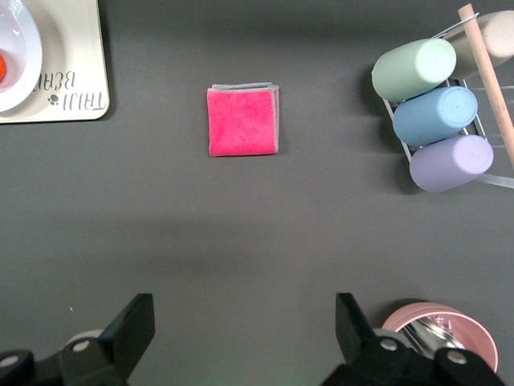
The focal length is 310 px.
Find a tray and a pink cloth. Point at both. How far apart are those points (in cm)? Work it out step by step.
Tray: at (76, 72), depth ≈ 54.8 cm
Pink cloth: at (242, 121), depth ≈ 53.1 cm
Difference across the image ≈ 31.1 cm
Depth difference = 54.8 − 53.1 = 1.7 cm
Distance = √(difference across the image² + depth difference²) = √(31.1² + 1.7²) = 31.1 cm
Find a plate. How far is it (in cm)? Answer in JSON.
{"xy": [18, 48], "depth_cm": 54.3}
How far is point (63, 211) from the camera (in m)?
0.599
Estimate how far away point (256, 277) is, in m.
0.602
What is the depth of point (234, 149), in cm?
54.1
